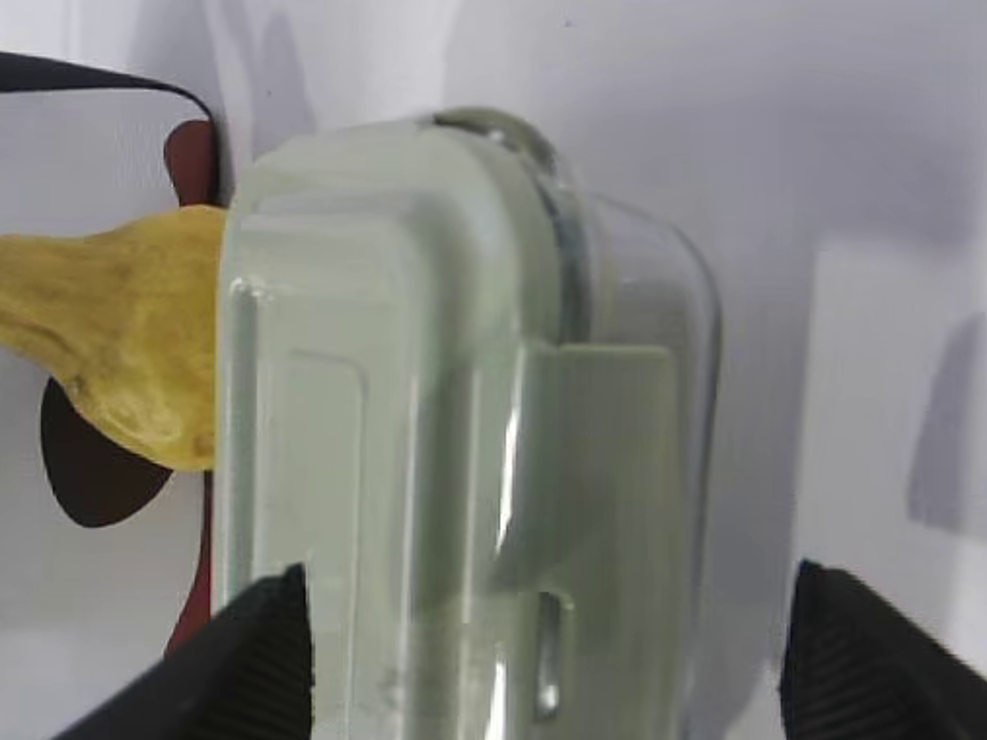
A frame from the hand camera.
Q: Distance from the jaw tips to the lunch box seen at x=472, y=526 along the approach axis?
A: around 1.3 centimetres
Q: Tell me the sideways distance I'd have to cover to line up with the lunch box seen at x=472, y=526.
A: left 1.0 centimetres
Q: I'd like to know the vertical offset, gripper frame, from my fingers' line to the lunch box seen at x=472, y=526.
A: up 0.8 centimetres
